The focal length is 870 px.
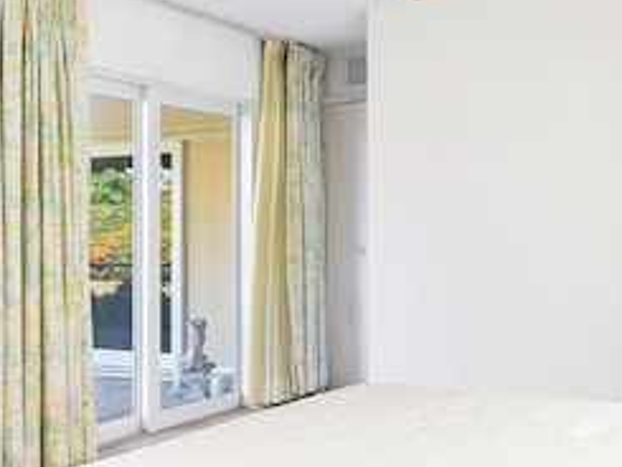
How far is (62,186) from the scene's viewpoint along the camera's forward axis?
4.38 metres

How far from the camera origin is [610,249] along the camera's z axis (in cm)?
453

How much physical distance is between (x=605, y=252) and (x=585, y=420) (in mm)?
2317

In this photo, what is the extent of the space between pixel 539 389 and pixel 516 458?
276 centimetres

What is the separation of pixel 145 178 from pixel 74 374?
1.31m

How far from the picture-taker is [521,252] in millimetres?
4756

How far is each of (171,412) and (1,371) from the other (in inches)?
59.1

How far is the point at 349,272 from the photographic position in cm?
636

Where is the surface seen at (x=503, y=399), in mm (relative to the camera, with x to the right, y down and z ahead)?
(629, 541, 2759)

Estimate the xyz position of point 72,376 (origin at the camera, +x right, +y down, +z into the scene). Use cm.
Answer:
(-117, 72, 440)

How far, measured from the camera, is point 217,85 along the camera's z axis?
18.5 feet

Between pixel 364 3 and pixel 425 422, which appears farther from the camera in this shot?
pixel 364 3

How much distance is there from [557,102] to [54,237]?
271cm

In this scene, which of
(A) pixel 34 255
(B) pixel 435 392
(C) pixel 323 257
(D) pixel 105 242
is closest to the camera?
(B) pixel 435 392

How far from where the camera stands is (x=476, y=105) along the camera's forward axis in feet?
16.2

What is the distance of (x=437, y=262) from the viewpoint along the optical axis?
4.98 meters

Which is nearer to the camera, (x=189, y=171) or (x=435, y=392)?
(x=435, y=392)

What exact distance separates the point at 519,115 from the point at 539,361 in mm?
1371

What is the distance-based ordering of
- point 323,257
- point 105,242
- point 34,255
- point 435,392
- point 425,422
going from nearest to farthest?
point 425,422 < point 435,392 < point 34,255 < point 105,242 < point 323,257

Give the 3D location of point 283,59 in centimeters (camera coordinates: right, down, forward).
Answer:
(-17, -118, 606)

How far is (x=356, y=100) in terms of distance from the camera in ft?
20.7

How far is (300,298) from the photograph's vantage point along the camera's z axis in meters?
6.02

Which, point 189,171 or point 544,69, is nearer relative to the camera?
point 544,69
